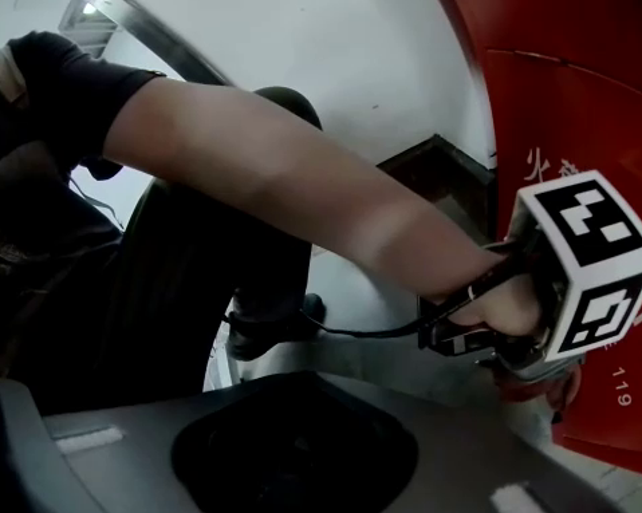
- camera to the spot at (421,363) distance pls
Reply in plain English.
- The camera sees the spot at (421,363) at a depth of 0.301m.
- How far does the camera sit from the spot at (350,281)? Reply in plain English.
- Judging by eye, the spot at (350,281) is 0.501m from the camera.
- quick q: the spot at (393,168) under 0.2m from the cam? Yes or no?
- No.
- Ranking the spot at (487,205) and the spot at (448,125) by distance from the camera, which comes out farther? Reply in plain English.
- Of the spot at (487,205) and the spot at (448,125), the more distant from the viewpoint is the spot at (448,125).
- At what distance from the camera does the spot at (449,137) appear? Reply in plain English.
- The z-distance from the camera to the spot at (449,137) is 0.401m.
